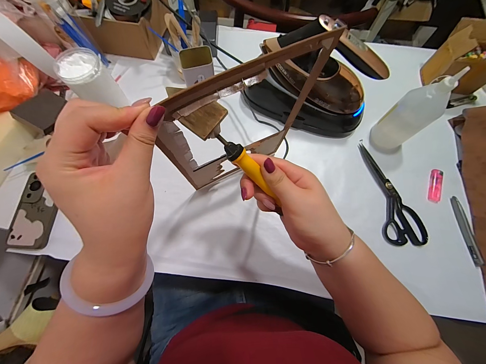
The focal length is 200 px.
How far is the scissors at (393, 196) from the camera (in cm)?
46.0
